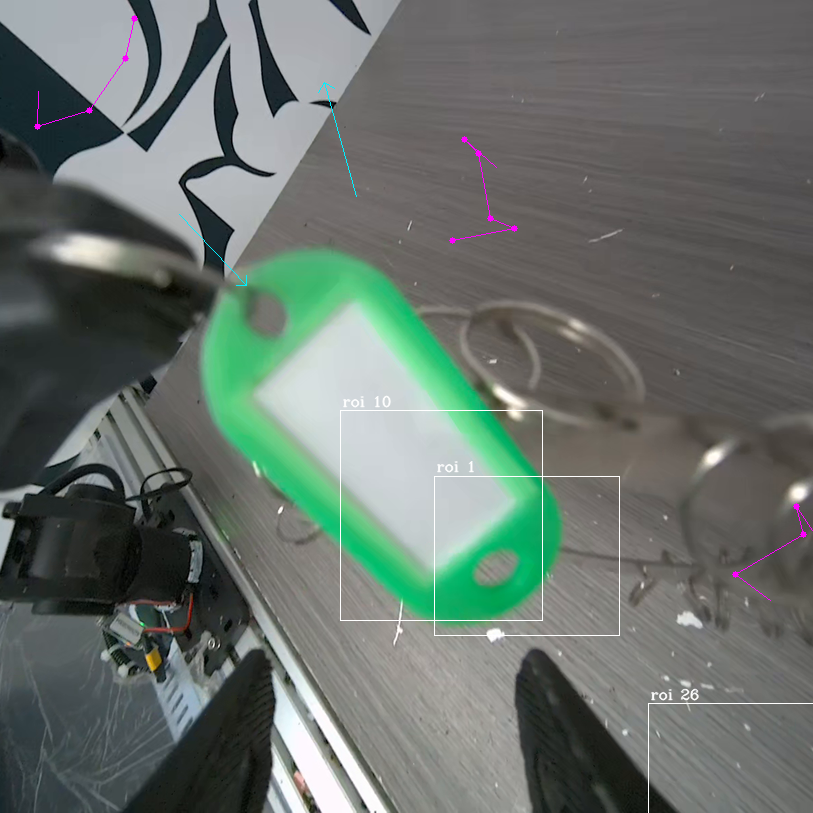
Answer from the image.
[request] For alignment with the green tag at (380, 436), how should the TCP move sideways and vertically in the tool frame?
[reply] Adjust 0.1 cm left and 6.4 cm up.
